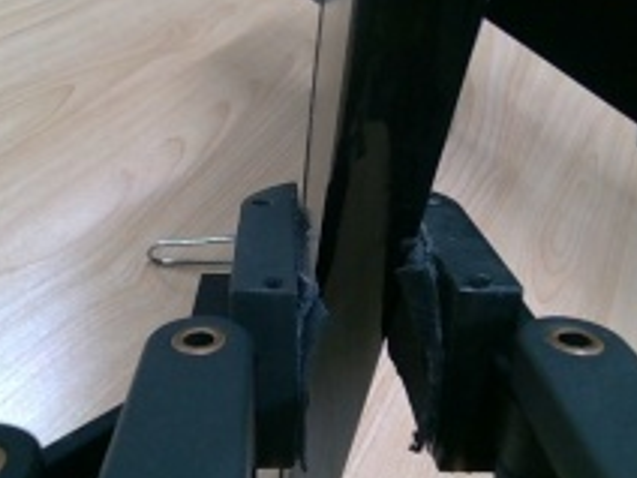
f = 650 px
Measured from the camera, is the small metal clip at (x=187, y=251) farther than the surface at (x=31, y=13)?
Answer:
no
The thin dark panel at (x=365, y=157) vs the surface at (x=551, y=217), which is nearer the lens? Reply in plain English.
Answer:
Between the thin dark panel at (x=365, y=157) and the surface at (x=551, y=217), the one more in the foreground is the thin dark panel at (x=365, y=157).
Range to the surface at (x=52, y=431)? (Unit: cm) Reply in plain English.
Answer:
From the lens, the surface at (x=52, y=431) is about 23.7 cm away.
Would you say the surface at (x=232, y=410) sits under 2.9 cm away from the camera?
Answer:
no
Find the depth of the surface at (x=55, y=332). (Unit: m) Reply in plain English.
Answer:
The camera is separated from the surface at (x=55, y=332) by 0.260 m.
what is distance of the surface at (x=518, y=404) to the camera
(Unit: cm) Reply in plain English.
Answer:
The distance between the lens and the surface at (x=518, y=404) is 7.7 cm.
